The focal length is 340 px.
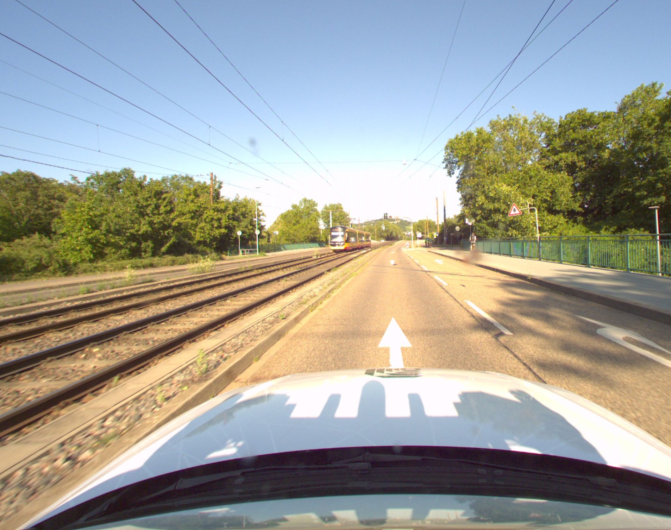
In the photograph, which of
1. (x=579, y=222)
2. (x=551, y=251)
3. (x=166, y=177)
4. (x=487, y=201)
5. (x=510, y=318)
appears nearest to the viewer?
(x=510, y=318)

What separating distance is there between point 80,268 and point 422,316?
68.3ft

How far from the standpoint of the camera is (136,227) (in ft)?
83.4

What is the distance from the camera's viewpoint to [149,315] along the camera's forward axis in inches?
340

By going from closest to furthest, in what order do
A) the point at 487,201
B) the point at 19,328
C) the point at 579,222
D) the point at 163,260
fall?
the point at 19,328 → the point at 163,260 → the point at 487,201 → the point at 579,222

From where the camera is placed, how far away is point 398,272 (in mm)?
16292

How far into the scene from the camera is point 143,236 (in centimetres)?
2590

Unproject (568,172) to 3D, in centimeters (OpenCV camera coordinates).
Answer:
(2724, -1062, 3565)

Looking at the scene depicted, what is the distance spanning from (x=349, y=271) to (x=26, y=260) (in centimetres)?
1577

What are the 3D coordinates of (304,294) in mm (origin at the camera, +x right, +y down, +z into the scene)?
(-744, 749, 9319)

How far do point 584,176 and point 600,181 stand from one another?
1621 millimetres

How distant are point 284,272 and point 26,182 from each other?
5714cm

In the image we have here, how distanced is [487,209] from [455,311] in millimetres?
27102

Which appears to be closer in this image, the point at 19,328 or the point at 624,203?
the point at 19,328

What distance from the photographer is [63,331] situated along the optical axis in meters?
7.46

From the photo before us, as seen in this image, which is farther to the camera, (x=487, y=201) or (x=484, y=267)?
(x=487, y=201)

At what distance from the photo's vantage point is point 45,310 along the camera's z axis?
9.97 m

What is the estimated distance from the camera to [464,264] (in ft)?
65.1

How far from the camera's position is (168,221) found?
26.8 m

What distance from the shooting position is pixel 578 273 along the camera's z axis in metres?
10.9

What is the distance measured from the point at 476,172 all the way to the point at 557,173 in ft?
30.3

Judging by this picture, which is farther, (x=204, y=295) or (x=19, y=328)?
(x=204, y=295)

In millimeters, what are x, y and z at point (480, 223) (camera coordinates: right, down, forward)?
(13879, -3851, 30665)
